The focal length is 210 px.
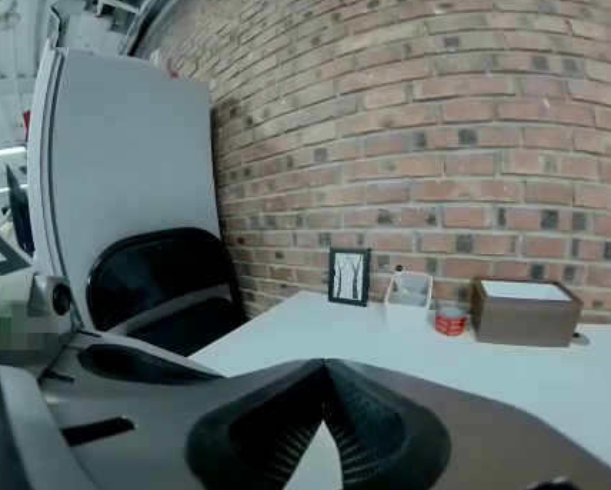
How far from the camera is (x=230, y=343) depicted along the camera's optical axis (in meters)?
0.427

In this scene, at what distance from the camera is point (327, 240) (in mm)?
604

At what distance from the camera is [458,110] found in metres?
0.356

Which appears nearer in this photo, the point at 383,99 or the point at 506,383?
the point at 506,383

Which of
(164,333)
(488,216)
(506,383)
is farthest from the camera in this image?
(164,333)

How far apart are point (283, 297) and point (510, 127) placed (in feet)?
2.615

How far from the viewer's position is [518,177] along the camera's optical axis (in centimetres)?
31.3

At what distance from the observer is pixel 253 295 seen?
841 mm

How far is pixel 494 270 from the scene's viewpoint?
0.371 meters

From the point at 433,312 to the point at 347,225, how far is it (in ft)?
1.015

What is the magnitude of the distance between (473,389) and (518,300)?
17.9 cm

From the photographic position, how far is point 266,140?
661mm

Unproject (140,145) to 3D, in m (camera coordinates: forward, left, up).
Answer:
(0.513, 0.469, 0.284)

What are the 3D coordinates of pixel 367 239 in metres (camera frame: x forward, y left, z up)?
(0.536, -0.159, 0.016)

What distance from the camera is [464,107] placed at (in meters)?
0.348

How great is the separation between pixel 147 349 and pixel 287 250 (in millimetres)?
585

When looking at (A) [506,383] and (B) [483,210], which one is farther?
(B) [483,210]

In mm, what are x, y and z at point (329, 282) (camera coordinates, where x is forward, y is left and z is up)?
(584, -64, -102)

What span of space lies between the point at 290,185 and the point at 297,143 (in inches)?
4.82

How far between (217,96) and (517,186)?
102.4cm

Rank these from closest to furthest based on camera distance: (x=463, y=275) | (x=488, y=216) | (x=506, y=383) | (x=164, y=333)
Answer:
(x=506, y=383) → (x=488, y=216) → (x=463, y=275) → (x=164, y=333)

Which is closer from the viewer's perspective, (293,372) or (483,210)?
(293,372)

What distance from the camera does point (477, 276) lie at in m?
0.396
